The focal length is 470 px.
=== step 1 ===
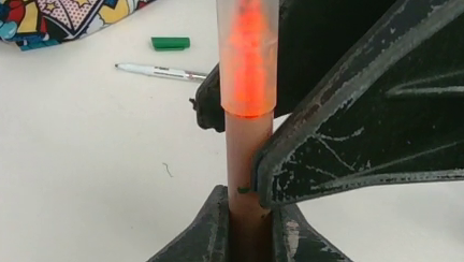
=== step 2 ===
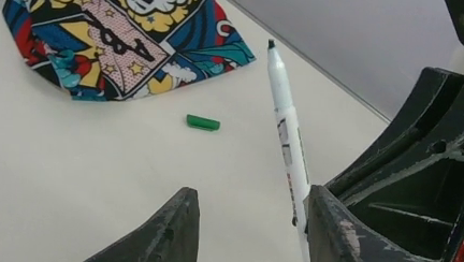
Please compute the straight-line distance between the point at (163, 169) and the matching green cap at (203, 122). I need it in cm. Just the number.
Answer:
8.3
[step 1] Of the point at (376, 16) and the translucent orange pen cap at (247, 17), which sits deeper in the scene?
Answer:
point at (376, 16)
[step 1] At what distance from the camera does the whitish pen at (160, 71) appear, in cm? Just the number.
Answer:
49.4
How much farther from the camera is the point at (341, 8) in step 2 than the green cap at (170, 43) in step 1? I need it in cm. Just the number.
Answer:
23.9
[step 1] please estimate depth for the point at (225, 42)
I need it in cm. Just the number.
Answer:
9.2
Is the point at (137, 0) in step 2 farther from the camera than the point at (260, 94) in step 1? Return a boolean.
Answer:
true
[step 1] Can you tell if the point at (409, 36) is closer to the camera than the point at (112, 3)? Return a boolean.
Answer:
true
